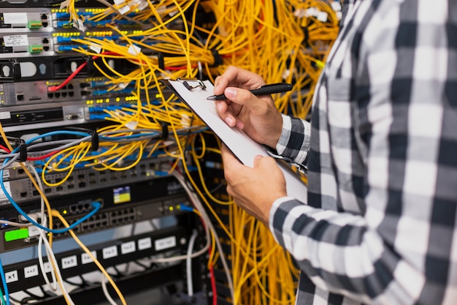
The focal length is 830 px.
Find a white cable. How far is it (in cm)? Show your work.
Position in the image: (210, 227)
Edges: (174, 171), (233, 298)
Apparent size = sqrt((233 - 174)**2 + (298 - 171)**2) = 140 px
Real size ~ 27.8 cm
Depth = focal length * real size / apparent size = 830 * 27.8 / 140 = 164.8 cm
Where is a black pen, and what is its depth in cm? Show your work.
Position in the image: (260, 91)
Edges: (206, 99), (291, 85)
Apparent size = sqrt((291 - 206)**2 + (99 - 85)**2) = 86 px
Real size ~ 13.9 cm
Depth = focal length * real size / apparent size = 830 * 13.9 / 86 = 134.2 cm
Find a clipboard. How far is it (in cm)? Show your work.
Position in the image: (228, 133)
Edges: (161, 80), (306, 199)
Apparent size = sqrt((306 - 161)**2 + (199 - 80)**2) = 188 px
Real size ~ 29.0 cm
Depth = focal length * real size / apparent size = 830 * 29.0 / 188 = 128.0 cm
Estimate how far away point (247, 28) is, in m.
1.616
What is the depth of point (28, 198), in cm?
146.4
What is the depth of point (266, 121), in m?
1.369
